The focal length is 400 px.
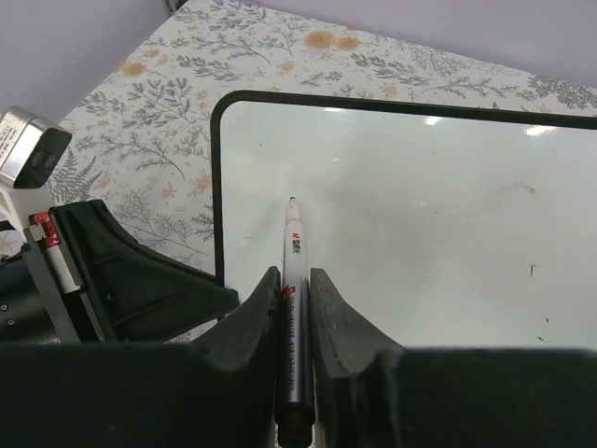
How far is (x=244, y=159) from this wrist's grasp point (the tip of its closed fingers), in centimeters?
10.4

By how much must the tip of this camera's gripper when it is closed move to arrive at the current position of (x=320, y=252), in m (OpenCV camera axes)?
(0.014, -0.003, 0.095)

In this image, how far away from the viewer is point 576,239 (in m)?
0.20

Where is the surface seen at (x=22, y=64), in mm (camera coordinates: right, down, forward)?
(-341, -197, 497)

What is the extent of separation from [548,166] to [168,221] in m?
0.34

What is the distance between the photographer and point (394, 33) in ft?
1.77

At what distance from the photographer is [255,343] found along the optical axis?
79mm

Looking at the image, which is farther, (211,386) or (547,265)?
(547,265)

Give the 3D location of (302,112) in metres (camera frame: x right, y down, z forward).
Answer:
(0.002, -0.058, 0.212)

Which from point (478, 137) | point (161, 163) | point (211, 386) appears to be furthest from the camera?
point (161, 163)

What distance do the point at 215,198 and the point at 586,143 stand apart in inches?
7.66

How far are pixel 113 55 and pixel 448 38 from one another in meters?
0.48

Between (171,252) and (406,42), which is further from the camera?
(406,42)

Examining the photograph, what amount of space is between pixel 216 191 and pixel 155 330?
9.8 centimetres

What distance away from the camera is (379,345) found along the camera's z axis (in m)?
0.08

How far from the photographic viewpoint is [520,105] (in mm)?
458

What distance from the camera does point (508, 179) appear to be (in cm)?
20.1

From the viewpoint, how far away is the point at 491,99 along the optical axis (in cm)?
46.7

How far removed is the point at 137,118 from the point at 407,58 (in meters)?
0.35

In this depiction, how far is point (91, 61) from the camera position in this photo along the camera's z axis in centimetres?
57.6

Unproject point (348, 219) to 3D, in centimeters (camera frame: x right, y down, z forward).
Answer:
(2.8, -0.2, 23.1)

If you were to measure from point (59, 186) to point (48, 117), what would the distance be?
0.15 meters

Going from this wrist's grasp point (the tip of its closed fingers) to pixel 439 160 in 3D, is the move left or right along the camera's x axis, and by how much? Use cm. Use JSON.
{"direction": "right", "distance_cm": 7.2}

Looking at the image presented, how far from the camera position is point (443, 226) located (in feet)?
0.72

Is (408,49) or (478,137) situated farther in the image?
(408,49)

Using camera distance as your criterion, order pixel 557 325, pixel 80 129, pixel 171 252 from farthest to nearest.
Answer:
pixel 80 129 > pixel 171 252 > pixel 557 325

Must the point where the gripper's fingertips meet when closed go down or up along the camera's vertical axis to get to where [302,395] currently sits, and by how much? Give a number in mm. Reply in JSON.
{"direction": "down", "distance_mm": 18}
